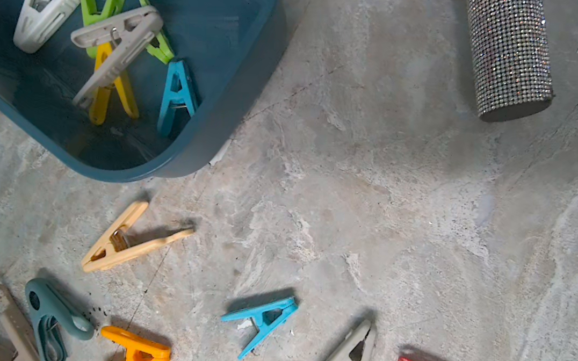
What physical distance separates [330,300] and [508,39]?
0.176 m

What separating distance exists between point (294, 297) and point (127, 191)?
0.450ft

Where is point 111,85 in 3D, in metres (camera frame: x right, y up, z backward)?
(-0.123, 0.061, -0.268)

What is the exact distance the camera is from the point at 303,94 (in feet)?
0.823

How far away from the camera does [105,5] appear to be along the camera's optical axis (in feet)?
0.886

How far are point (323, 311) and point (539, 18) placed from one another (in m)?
0.203

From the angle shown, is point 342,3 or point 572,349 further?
point 342,3

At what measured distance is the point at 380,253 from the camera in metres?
0.228

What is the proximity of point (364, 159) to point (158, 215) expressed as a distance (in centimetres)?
14.6

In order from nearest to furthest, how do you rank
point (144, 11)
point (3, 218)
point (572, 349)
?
point (572, 349) < point (144, 11) < point (3, 218)

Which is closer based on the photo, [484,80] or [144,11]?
[484,80]

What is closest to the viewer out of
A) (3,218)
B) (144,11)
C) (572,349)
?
(572,349)

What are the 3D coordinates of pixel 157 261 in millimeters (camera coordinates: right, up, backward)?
(-90, -53, -254)

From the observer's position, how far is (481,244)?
0.715ft

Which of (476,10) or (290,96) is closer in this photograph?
(476,10)

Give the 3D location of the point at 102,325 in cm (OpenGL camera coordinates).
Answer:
(-12.8, -9.4, -25.5)

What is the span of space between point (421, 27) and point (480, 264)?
0.150 m

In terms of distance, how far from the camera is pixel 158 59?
271 millimetres

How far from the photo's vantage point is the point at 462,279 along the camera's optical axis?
21.7cm

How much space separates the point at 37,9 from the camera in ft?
0.936

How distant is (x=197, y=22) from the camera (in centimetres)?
26.7

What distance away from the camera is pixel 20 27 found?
10.94 inches

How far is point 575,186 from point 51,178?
0.353 meters
